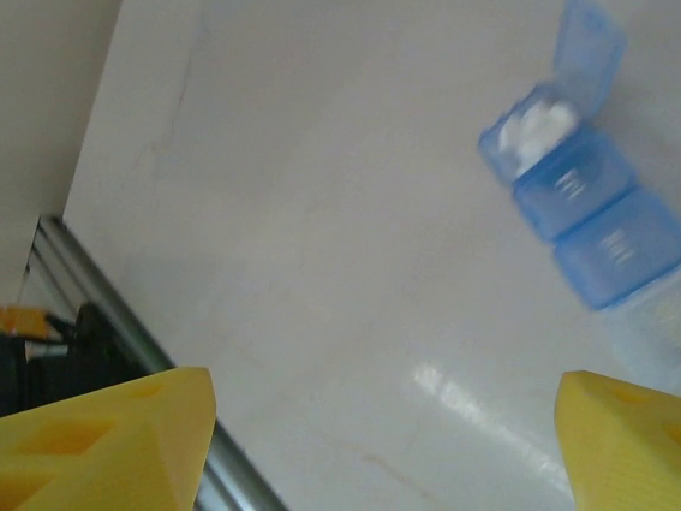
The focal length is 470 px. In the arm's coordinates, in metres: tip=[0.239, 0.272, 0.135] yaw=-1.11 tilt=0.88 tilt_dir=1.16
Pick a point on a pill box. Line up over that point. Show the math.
Pill box: pixel (635, 241)
Going straight down, the gripper lands at: (568, 347)
Error right in the picture ≈ 0.030 m
Error up in the picture ≈ 0.039 m
Picture right, in the arm's axes = (cos(yaw), sin(yaw)) = (cos(-1.11), sin(-1.11)) = (0.445, -0.896)
Picture up, in the arm's axes = (-sin(yaw), cos(yaw)) = (0.896, 0.445)
Move = error right × picture right + error up × picture up = 0.030 × (0.445, -0.896) + 0.039 × (0.896, 0.445) = (0.048, -0.010) m
Target = tip + move = (0.239, 0.272) + (0.048, -0.010) = (0.287, 0.262) m
Distance to move = √(0.048² + (-0.010)²) = 0.049 m
Lined up before moving (within 0.02 m)? 0.049 ≥ 0.02, so no
